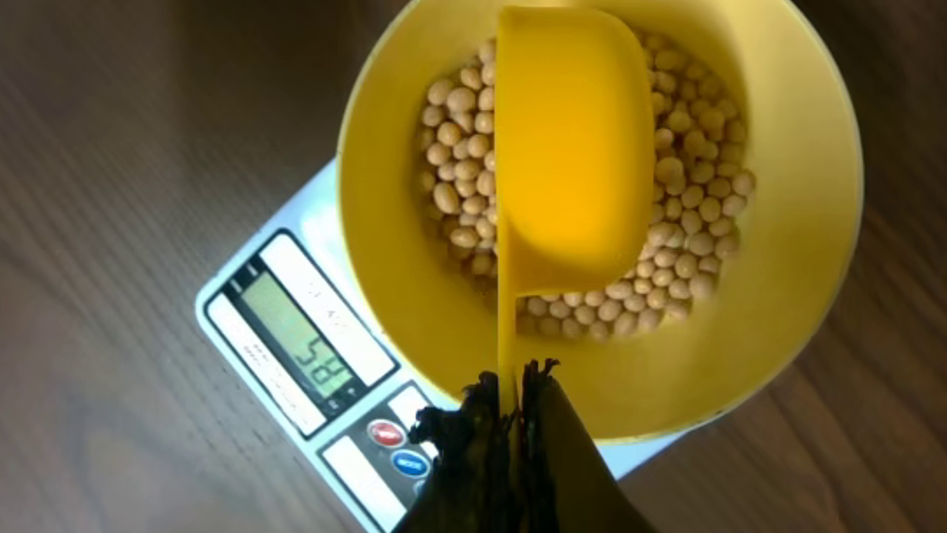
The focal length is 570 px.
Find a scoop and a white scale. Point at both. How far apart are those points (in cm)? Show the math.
Scoop: pixel (575, 131), depth ≈ 9.9 cm
White scale: pixel (283, 315), depth ≈ 21.5 cm
Gap in the image plane ≈ 10.7 cm
Depth gap = 21.5 - 9.9 = 11.6 cm
Distance = √(gap in the image plane² + depth gap²) = √(10.7² + 11.6²) = 15.8 cm
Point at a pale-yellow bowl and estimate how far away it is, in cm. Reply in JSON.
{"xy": [656, 383], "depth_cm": 14.7}
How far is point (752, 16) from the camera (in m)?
0.128
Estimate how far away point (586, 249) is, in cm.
10.1
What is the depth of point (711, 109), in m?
0.157
